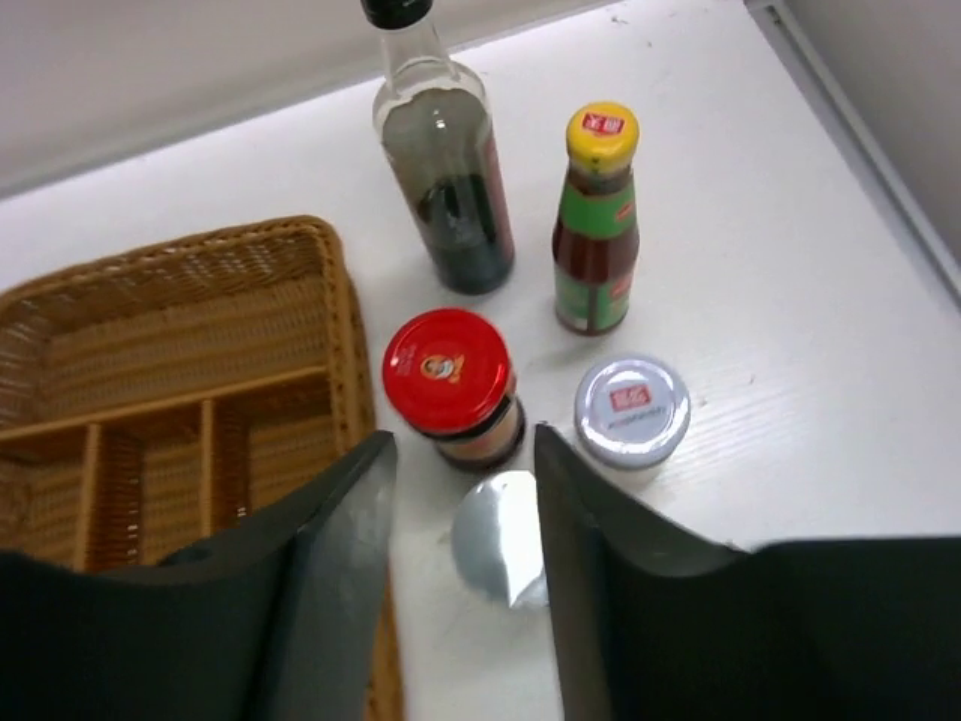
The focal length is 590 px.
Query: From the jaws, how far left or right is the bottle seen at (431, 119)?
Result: Should be 0.8 in to the left.
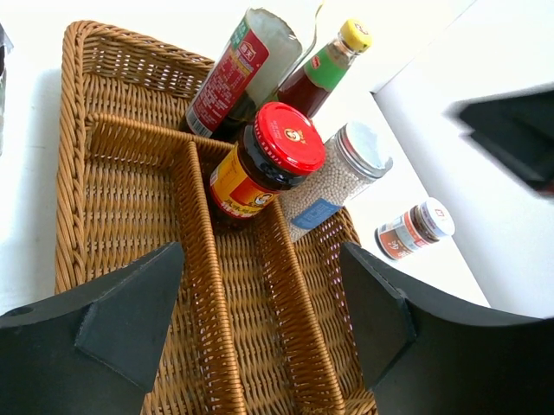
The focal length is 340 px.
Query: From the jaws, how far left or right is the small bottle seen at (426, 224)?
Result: Should be 8.7 in to the right.
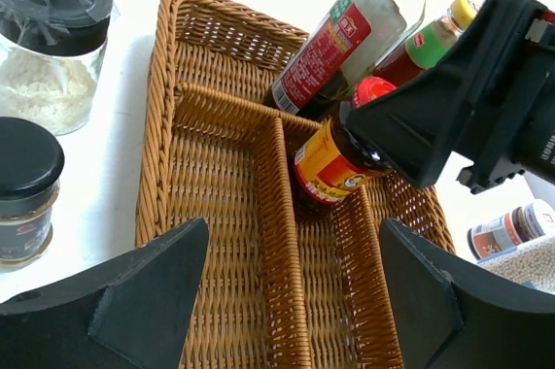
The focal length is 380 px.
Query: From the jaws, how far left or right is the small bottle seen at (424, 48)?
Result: Should be 4.5 in to the right.
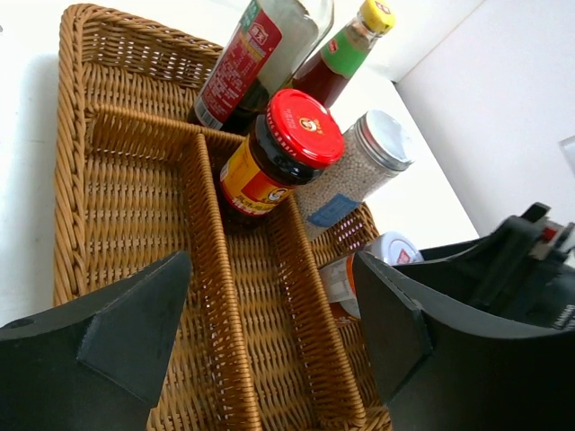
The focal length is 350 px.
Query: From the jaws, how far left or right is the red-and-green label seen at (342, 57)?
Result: Should be 2.5 in to the right.
